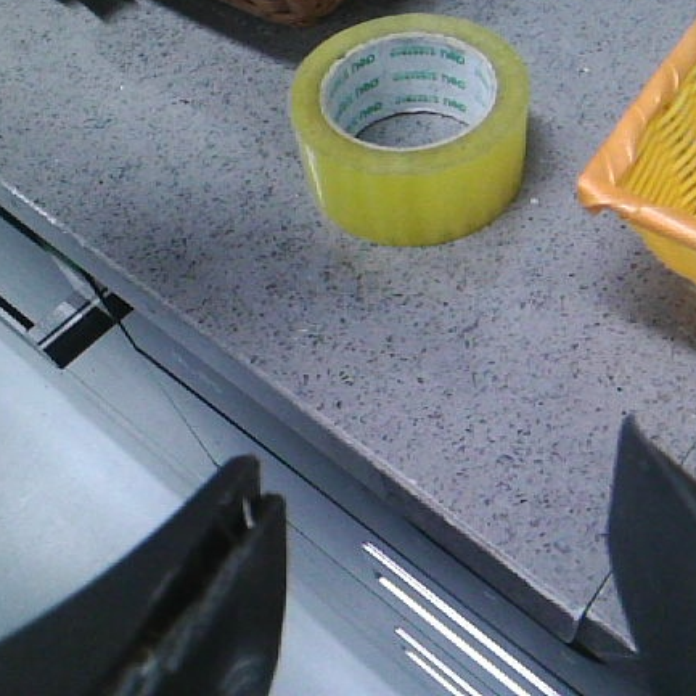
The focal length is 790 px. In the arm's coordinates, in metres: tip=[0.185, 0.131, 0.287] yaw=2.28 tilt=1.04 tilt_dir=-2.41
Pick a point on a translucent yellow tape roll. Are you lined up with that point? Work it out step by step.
Translucent yellow tape roll: pixel (386, 68)
Where the gripper would land if lowered straight down: below the image
Gap right in the image: about -0.029 m
Gap up in the image: about 0.290 m
Image right, in the arm's axes = (cos(yaw), sin(yaw)) = (cos(2.28), sin(2.28)) = (-0.651, 0.759)
Image up, in the arm's axes = (-sin(yaw), cos(yaw)) = (-0.759, -0.651)
Move = gap right * image right + gap up * image up = -0.029 * (-0.651, 0.759) + 0.290 * (-0.759, -0.651) = (-0.201, -0.211) m
New position = tip + move = (0.185, 0.131) + (-0.201, -0.211) = (-0.016, -0.080) m
Length of the move = sqrt((-0.201)^2 + (-0.211)^2) = 0.291 m
Lined up (within 0.02 m)? 0.291 >= 0.02, so no
